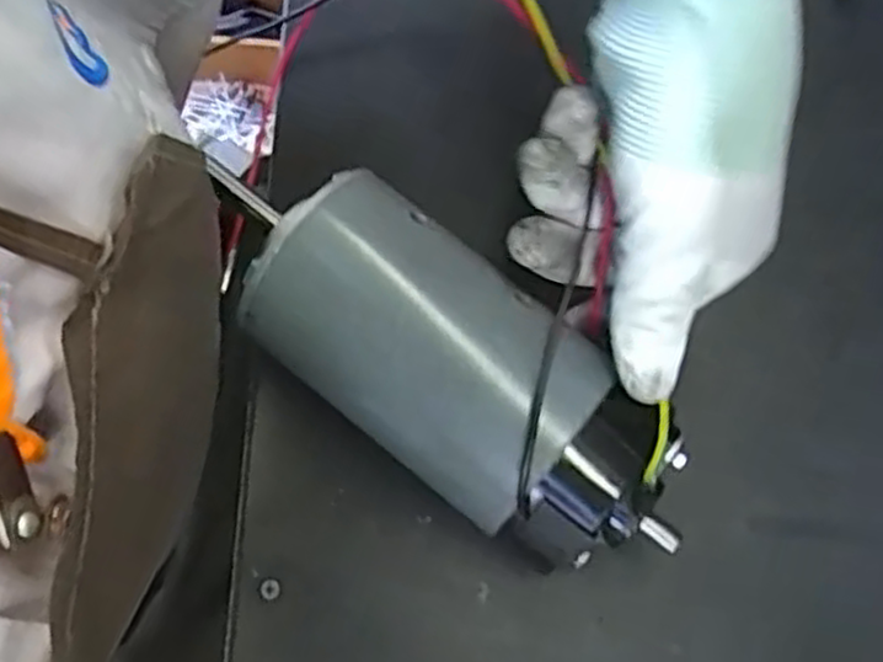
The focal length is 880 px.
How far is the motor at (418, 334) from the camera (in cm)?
34.2
